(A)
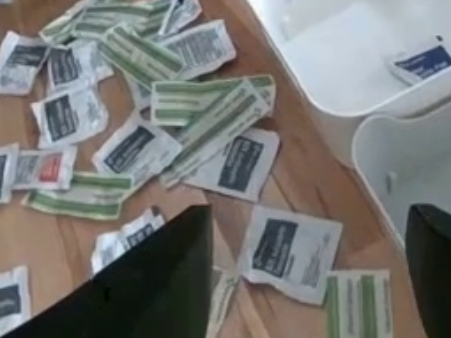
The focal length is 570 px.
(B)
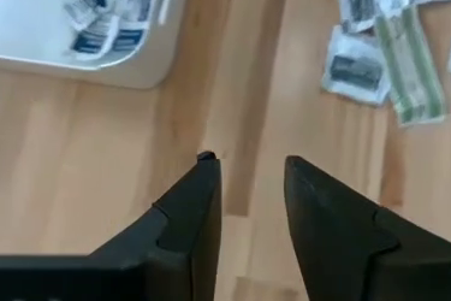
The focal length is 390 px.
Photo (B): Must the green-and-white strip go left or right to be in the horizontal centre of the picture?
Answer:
left
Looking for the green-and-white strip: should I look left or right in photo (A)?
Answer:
right
